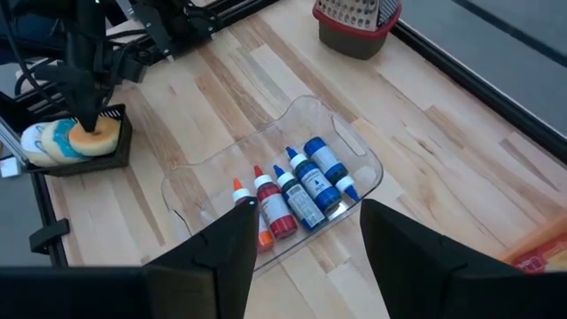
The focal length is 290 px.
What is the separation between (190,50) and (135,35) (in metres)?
0.154

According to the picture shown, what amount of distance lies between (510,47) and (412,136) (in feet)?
6.624

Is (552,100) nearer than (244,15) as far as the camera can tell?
No

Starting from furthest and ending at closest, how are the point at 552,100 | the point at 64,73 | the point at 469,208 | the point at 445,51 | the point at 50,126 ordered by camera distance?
the point at 552,100 → the point at 445,51 → the point at 50,126 → the point at 469,208 → the point at 64,73

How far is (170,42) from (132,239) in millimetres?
420

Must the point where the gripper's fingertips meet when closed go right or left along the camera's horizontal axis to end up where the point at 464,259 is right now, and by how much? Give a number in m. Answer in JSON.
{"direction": "right", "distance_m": 0.028}

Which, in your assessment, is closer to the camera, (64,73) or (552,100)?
(64,73)

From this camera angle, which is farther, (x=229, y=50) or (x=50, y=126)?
(x=229, y=50)

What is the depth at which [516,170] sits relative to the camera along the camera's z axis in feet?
1.486

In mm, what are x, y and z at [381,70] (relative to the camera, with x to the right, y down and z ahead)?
(192, -180, 568)

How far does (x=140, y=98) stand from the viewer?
587mm

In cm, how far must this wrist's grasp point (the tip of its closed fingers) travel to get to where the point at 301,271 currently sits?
33.4

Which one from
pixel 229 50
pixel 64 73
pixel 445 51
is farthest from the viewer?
pixel 229 50

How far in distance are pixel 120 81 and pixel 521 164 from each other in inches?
26.08

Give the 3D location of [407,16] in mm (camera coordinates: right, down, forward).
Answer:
(903, -1056, 2079)

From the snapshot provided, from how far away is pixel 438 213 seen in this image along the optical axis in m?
0.433

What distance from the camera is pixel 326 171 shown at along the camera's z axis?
44.1 cm

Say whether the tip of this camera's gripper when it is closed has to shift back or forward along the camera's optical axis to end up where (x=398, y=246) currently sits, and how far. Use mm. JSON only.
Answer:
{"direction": "back", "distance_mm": 33}

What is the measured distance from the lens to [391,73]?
0.563 metres

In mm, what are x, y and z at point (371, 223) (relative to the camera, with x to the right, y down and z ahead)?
(28, 21, 94)

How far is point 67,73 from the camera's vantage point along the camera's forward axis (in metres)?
0.372

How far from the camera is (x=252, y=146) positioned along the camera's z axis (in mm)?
512

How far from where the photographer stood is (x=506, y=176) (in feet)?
1.477

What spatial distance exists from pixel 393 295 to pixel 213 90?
1.834ft

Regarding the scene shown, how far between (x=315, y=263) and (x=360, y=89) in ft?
1.088

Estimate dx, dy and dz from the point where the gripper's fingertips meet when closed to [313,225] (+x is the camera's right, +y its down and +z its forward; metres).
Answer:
(0.029, 0.072, 0.293)

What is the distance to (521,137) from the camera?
478 millimetres
